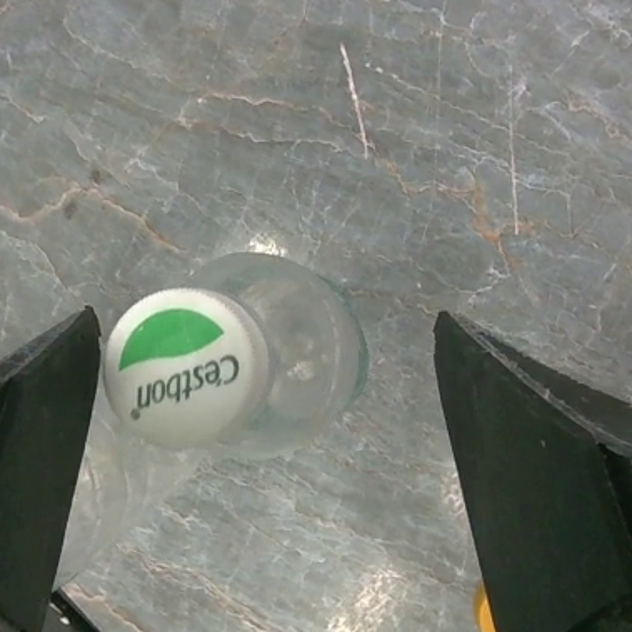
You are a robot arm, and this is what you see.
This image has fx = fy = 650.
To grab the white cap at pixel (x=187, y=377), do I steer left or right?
left
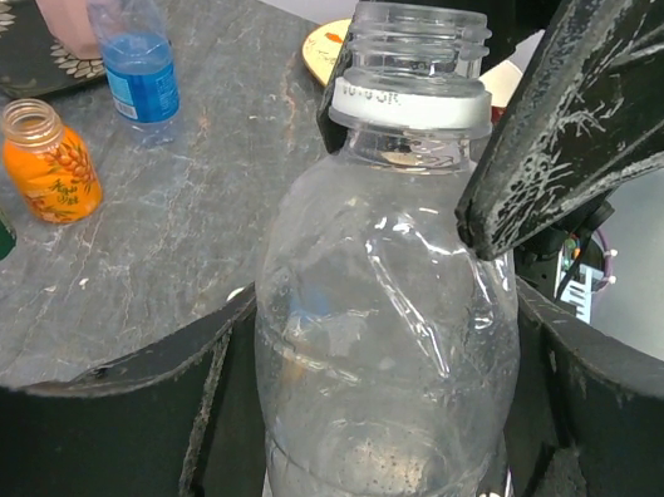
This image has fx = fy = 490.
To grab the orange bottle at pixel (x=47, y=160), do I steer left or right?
left
